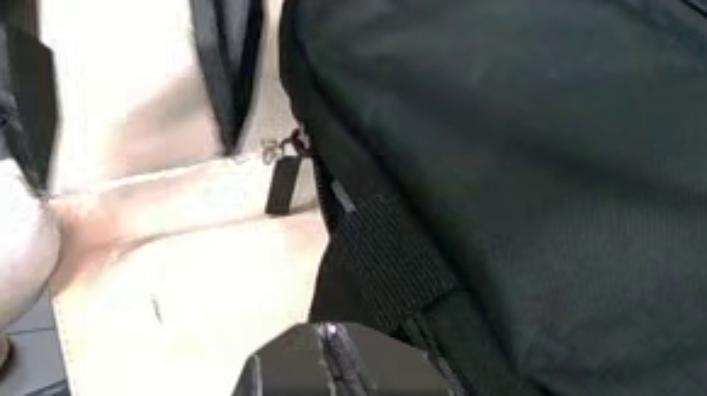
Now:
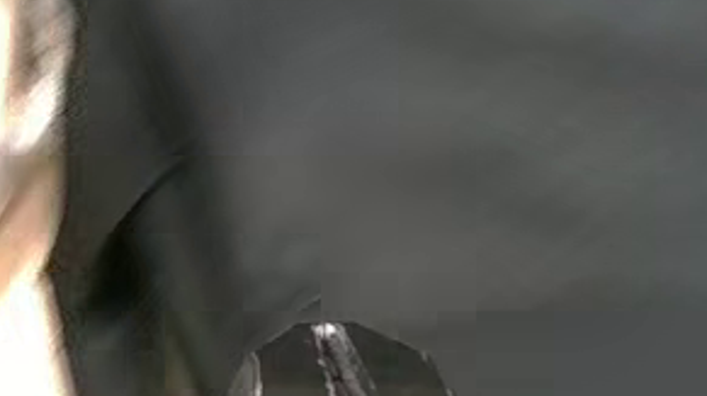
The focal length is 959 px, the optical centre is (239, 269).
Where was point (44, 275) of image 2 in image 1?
hidden
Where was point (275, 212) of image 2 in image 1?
[542, 319]
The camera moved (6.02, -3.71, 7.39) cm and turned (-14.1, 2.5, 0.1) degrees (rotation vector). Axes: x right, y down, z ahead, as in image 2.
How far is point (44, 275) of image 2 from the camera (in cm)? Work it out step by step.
Same point in image 1: hidden, so can't triangulate
Depth ≈ 18.1 cm
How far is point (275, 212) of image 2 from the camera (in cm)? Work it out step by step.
Same point in image 1: (542, 319)
Lens distortion: small
Corrected for the turn = (542, 319) rotated by (14.1, -2.5, -0.1) degrees = (501, 81)
Shift in x = 501 - 275 = 226 px
Pixels from centre = 501 - 239 = 262 px
Depth = (focal length × move right - pixels from centre × move ahead) / shift = (959 × 6.02 - 262 × 7.39) / 226 = (5773.18 - 1936.18) / 226 = 3837 / 226 = 17.0 cm
